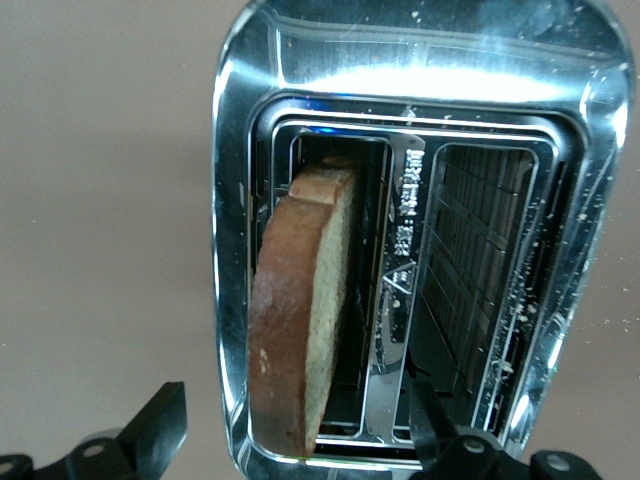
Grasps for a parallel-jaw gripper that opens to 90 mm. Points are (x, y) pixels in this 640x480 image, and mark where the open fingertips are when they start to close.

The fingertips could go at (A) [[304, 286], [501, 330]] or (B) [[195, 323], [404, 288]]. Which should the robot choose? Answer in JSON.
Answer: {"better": "B", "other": "finger_hits_object"}

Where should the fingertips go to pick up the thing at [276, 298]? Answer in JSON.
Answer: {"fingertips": [[233, 303], [363, 317]]}

